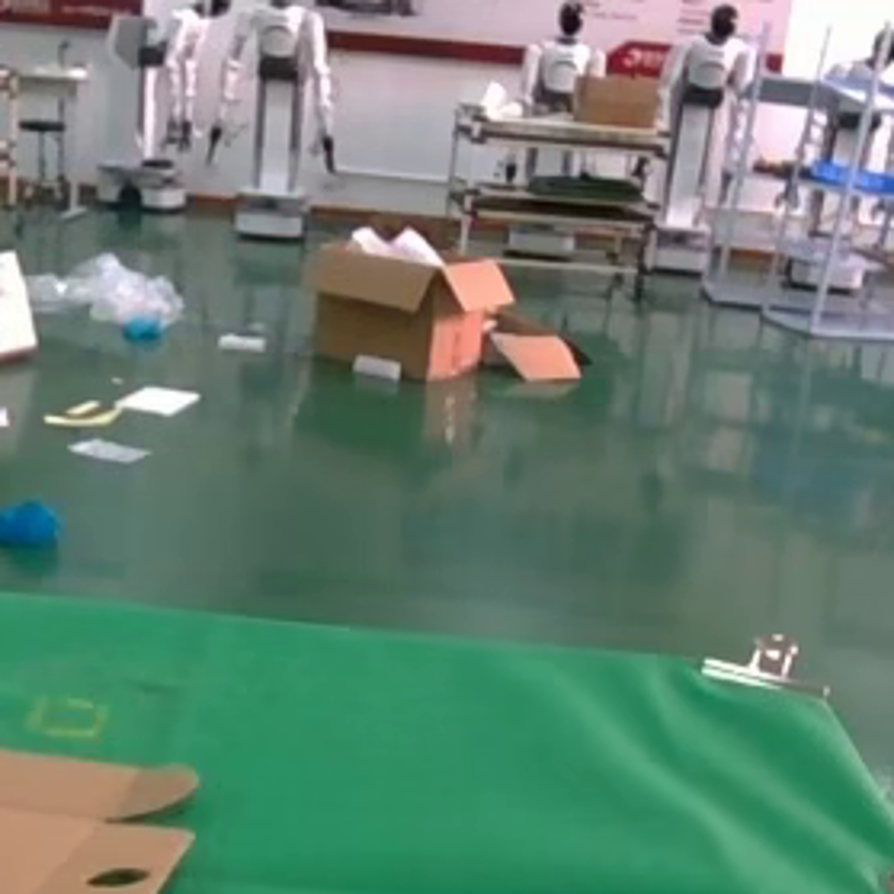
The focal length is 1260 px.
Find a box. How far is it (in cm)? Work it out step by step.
Position in the image: (418, 315)
Edge pixels: (320, 305), (482, 323)
Span in pixels = √((482 - 320)² + (323 - 305)²) = 163 px
Real span ≈ 58.0 cm
Depth = focal length · real span / span in pixels = 1260 · 58.0 / 163 = 448.3 cm
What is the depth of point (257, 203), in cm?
666.6
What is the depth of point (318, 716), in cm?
69.4
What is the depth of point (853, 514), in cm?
350.3
